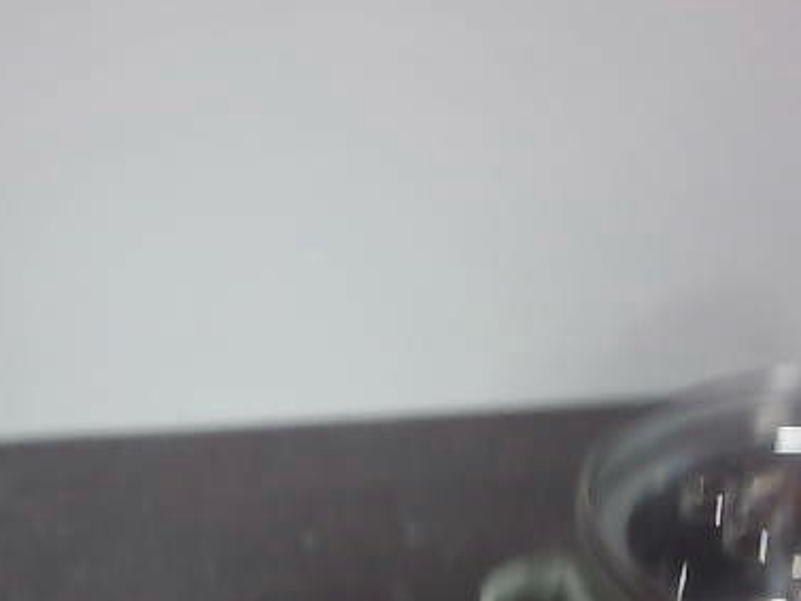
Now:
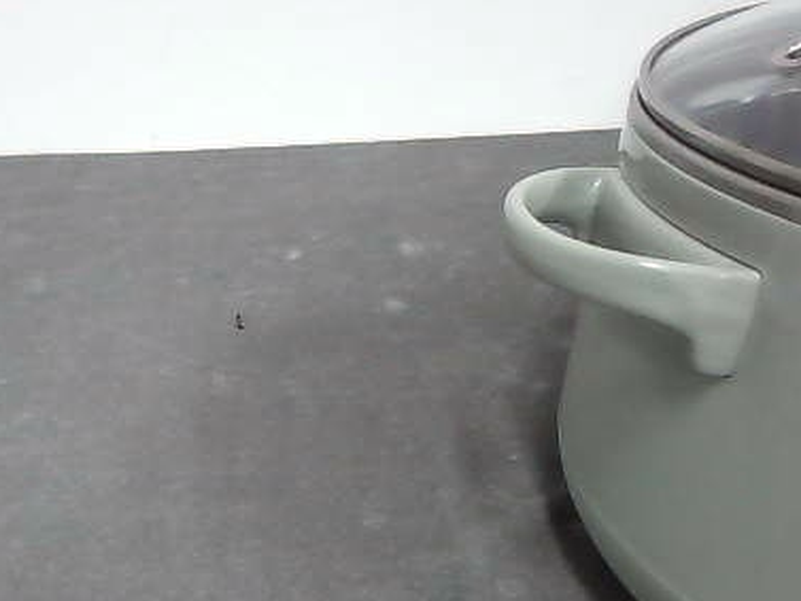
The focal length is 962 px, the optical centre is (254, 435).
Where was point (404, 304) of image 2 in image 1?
[410, 596]
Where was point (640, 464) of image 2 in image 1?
out of view
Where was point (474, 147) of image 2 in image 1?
[468, 423]
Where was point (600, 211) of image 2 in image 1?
[558, 600]
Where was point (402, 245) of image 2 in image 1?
[407, 531]
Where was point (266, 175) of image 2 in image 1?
[282, 454]
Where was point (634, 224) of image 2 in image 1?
out of view
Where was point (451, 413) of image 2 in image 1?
out of view
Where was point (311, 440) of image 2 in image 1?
out of view
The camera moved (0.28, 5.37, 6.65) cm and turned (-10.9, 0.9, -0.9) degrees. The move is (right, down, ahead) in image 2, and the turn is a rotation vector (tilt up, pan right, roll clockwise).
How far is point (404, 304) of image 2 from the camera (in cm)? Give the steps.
Same point in image 1: (410, 596)
Lens distortion: small
Without the rotation = (410, 596) rotated by (10.9, -0.9, 0.9) degrees = (391, 414)
Parallax in y = 414 - 304 = 110 px
Pixels from centre = 414 - 435 = -21 px
Depth = (focal length × move down - pixels from centre × move ahead) / parallax = (962 × 5.37 - (-21) × 6.65) / 110 = (5165.94 - (-139.65)) / 110 = 5305.59 / 110 = 48.2 cm
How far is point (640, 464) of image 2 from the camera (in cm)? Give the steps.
Same point in image 1: out of view, so can't triangulate
Depth ≈ 24.9 cm
